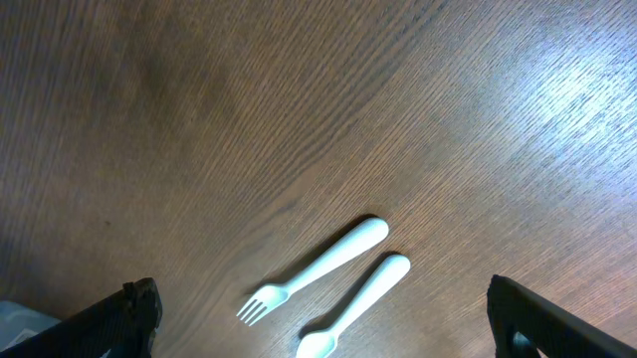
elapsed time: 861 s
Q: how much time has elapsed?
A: 861 seconds have elapsed.
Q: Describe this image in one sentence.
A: A wrist or gripper camera looks down at a dark wood-grain surface with two small pale utensils near the bottom, black gripper parts at the lower corners, and part of a pale bluish-grey object at the left edge.
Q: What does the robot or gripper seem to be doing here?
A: It looks like it's getting ready to pick up small pale utensils from a wooden surface.
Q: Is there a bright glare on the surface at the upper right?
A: Yes, there's a bright reflection on the surface at the upper right.
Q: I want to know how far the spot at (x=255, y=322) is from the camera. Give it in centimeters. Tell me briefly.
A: Roughly 31.2 cm.
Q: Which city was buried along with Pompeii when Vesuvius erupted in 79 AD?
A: Herculaneum was also buried in that eruption.
